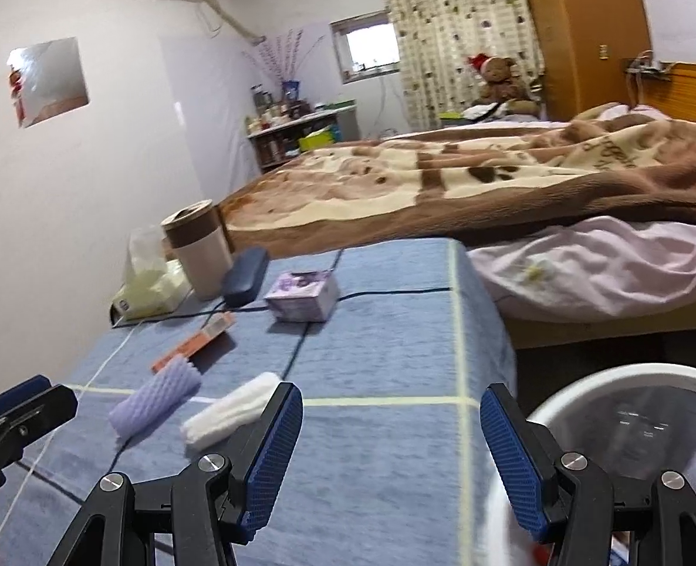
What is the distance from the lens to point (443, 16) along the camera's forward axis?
1.977 meters

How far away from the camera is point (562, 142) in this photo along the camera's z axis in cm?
88.1

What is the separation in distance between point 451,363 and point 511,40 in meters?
2.615

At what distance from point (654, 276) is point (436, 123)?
7.475 ft

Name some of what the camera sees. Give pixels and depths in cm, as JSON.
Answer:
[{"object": "white trash bin", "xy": [655, 376], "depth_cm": 19.0}]

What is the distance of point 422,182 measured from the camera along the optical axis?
91.6 centimetres

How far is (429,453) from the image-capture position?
0.214m

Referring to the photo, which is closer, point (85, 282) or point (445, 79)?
point (85, 282)

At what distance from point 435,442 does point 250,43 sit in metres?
3.090

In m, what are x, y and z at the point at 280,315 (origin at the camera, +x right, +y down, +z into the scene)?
(-0.076, 0.036, 0.401)

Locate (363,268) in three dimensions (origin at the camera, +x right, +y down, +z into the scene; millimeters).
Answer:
(20, -18, 465)

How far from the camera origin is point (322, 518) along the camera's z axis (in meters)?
0.192

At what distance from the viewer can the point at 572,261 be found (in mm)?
500

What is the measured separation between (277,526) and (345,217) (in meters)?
0.690

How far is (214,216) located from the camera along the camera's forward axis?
0.500m

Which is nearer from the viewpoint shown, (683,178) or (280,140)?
(683,178)

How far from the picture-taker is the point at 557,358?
31.87 inches

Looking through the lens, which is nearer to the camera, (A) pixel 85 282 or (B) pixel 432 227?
(B) pixel 432 227
